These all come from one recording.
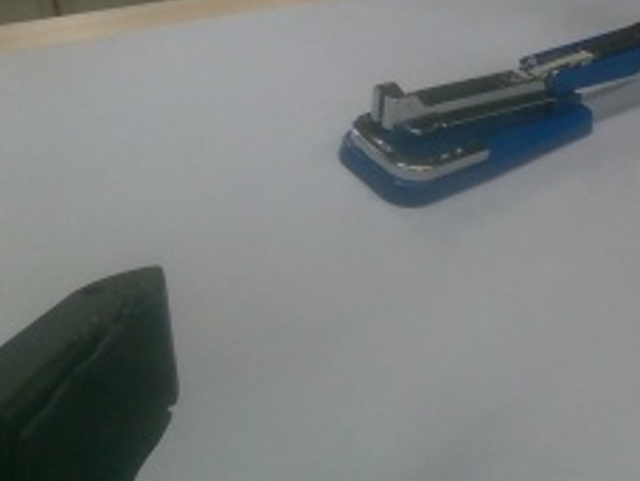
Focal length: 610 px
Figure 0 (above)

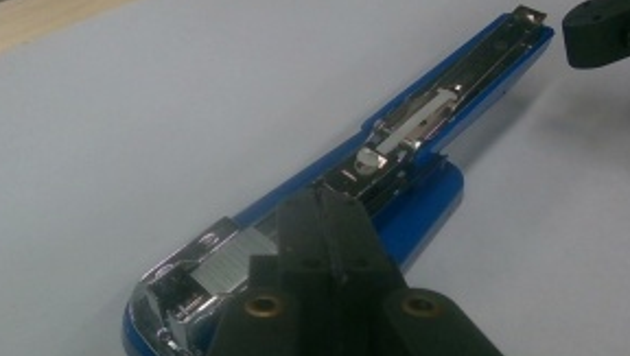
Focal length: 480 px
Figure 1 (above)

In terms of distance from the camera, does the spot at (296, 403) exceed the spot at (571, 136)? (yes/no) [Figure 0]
no

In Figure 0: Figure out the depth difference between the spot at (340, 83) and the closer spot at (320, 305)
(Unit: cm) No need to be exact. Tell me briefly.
By about 13 cm.

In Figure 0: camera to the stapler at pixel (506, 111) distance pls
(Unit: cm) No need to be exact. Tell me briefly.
28 cm.

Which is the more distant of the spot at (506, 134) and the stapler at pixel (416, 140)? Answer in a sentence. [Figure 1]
The farther one is the spot at (506, 134).

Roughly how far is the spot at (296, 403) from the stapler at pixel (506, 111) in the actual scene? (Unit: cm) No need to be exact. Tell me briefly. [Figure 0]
Just about 18 cm.

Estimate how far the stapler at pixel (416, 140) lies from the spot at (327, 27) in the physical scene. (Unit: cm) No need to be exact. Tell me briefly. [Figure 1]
14 cm or so.

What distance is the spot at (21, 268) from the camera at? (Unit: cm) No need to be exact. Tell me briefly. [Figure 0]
Looks like 23 cm.

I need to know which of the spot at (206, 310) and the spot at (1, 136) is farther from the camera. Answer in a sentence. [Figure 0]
The spot at (1, 136) is deeper.

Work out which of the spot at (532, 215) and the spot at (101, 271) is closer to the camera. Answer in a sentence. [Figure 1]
The spot at (101, 271) is the nearer one.

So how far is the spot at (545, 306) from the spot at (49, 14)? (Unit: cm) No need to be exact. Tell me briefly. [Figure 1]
Roughly 34 cm in a straight line.

